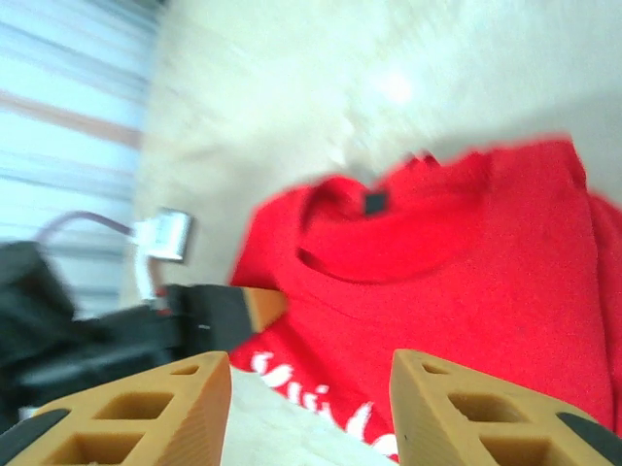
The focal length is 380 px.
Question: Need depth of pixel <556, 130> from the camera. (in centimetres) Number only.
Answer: 20.2

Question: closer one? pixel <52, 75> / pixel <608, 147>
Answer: pixel <608, 147>

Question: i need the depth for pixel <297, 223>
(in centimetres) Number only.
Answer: 27.9

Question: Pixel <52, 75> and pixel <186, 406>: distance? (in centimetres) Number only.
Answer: 76.9

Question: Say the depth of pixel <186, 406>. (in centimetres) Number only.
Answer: 6.6

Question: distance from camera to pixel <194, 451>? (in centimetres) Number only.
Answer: 7.0

